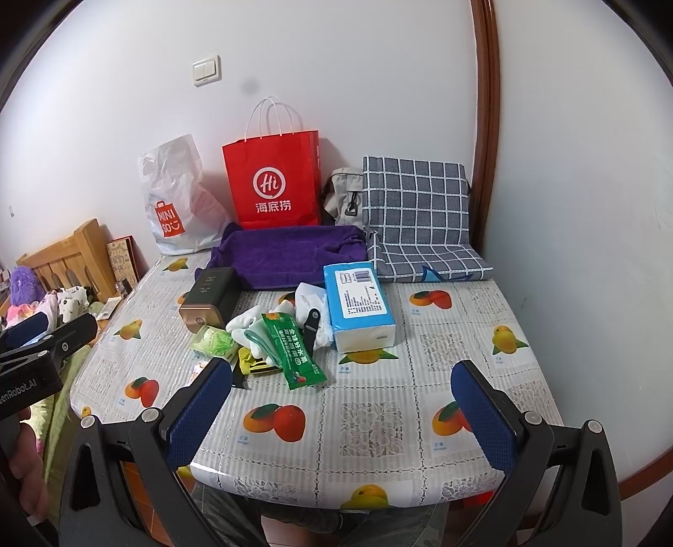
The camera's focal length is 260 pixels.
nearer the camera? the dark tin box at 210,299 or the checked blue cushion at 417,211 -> The dark tin box is nearer the lens.
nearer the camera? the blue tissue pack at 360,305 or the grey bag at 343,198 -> The blue tissue pack is nearer the lens.
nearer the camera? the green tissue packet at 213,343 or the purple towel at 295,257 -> The green tissue packet is nearer the lens.
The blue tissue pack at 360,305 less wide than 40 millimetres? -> No
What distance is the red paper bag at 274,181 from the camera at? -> 592 millimetres from the camera.
